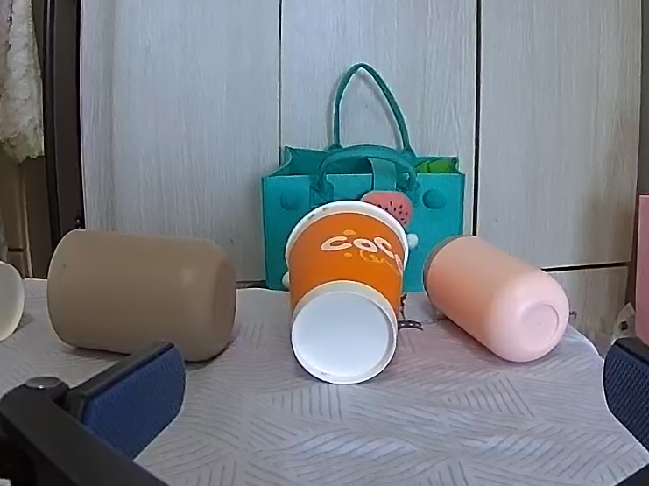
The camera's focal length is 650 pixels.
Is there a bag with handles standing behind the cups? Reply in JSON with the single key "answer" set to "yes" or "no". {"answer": "yes"}
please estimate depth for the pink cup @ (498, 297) I'd estimate 38.3 cm.
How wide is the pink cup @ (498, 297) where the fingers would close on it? roughly 5.8 cm
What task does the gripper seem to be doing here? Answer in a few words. Picking up or righting toppled cups
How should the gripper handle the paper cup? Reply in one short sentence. Grip it gently by its sides so the thin paper doesn't get crushed.
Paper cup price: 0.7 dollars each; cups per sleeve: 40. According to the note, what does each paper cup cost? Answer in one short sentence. Each paper cup costs 0.7 dollars.
